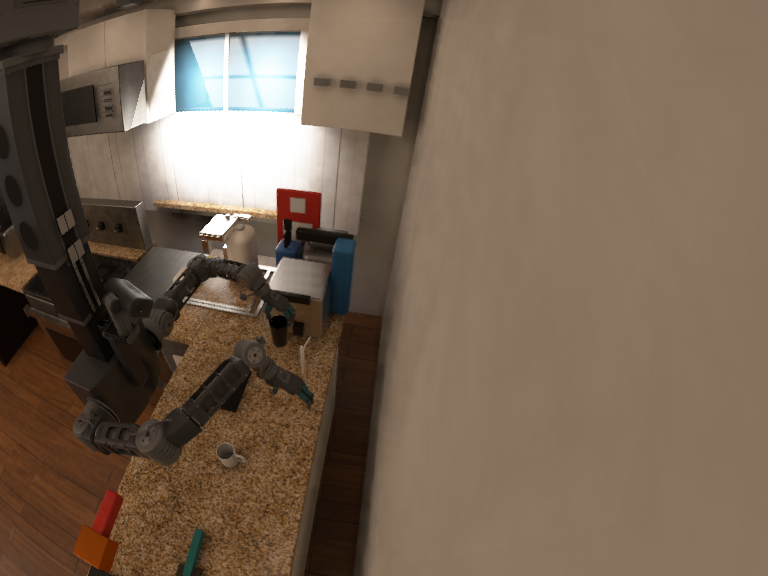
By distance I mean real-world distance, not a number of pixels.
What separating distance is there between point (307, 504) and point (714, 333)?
160.8 centimetres

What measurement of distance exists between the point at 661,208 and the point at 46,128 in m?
0.952

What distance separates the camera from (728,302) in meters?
0.075

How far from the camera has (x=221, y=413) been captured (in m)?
1.212

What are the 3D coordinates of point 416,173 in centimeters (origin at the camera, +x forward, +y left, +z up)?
(165.6, -16.3, 57.4)

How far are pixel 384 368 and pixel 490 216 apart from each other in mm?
1510

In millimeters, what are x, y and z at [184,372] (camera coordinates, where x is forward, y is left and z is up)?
(1320, 885, -375)

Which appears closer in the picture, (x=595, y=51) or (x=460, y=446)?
(x=595, y=51)

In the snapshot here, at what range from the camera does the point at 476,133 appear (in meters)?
0.486

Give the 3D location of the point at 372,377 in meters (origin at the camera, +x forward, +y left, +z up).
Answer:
(2.625, 0.090, -0.698)

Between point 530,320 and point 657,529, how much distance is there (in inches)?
6.97

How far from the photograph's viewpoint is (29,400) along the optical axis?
5.485ft

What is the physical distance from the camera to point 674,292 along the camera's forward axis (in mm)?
104

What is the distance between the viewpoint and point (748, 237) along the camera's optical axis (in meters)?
0.067

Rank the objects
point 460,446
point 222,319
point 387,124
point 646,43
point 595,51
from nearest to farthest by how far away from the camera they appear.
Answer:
point 646,43, point 595,51, point 460,446, point 222,319, point 387,124

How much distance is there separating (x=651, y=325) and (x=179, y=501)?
135.3 centimetres

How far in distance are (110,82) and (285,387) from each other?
203.0 centimetres

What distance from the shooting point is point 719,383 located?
2.89 inches

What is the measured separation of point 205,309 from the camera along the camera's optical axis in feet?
5.364

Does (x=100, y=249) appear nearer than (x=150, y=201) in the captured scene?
Yes

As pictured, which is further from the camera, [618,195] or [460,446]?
[460,446]

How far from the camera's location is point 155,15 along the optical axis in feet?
4.337

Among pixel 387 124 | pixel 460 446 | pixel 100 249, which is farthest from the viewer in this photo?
pixel 100 249
